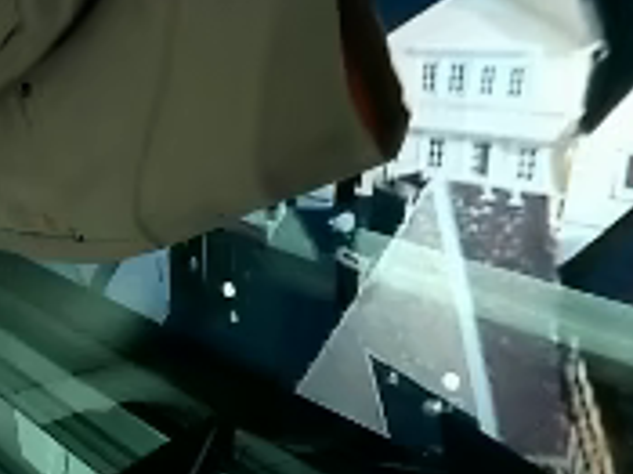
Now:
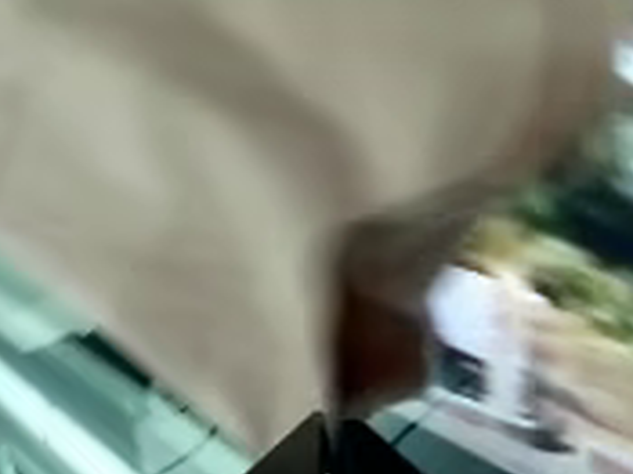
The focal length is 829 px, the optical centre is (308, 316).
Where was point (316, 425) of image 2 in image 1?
on the gripper
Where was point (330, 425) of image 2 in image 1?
on the gripper
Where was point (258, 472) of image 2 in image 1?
on the gripper
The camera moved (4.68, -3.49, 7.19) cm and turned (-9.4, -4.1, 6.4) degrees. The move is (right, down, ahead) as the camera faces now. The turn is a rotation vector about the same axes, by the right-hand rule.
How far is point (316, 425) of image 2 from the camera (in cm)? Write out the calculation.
Same point in image 1: it moves with the camera, so can't triangulate
Depth by eye ~ 15.7 cm
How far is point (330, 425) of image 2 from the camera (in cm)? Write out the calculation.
Same point in image 1: it moves with the camera, so can't triangulate
Depth by eye ~ 15.9 cm
